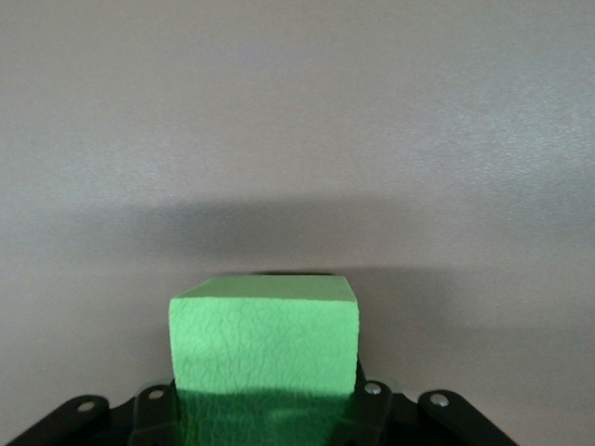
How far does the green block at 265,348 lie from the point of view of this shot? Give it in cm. 10.7
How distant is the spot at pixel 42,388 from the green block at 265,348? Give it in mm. 196
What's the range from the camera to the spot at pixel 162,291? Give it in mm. 197
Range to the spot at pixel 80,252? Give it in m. 0.204
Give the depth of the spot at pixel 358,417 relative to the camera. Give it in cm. 9.6
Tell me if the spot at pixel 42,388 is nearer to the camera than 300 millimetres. yes
